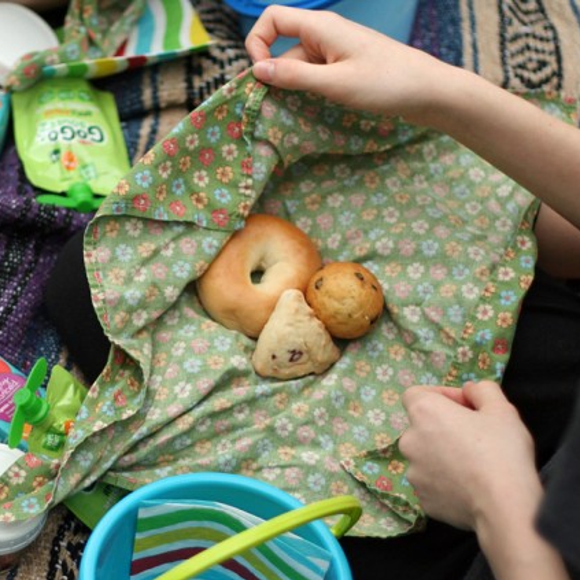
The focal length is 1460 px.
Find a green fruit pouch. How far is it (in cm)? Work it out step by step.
Pixel: (69, 136)
Endpoints: (25, 91), (115, 184)
Span in the image = sqrt((115 - 25)**2 + (184 - 91)**2) = 129 px
Real span ~ 10.6 cm
Distance from the camera = focal length * real span / span in the image = 1460 * 10.6 / 129 = 120.0 cm
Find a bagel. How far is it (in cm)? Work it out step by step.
Pixel: (257, 273)
Endpoints: (213, 318), (299, 229)
Span in the image = sqrt((299 - 213)**2 + (318 - 229)**2) = 124 px
Real span ~ 8.6 cm
Distance from the camera = focal length * real span / span in the image = 1460 * 8.6 / 124 = 101.3 cm
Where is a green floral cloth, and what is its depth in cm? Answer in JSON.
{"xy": [207, 365], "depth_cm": 97.7}
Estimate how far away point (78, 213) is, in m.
1.11
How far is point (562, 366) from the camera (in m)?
0.97
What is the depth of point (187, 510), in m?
0.85
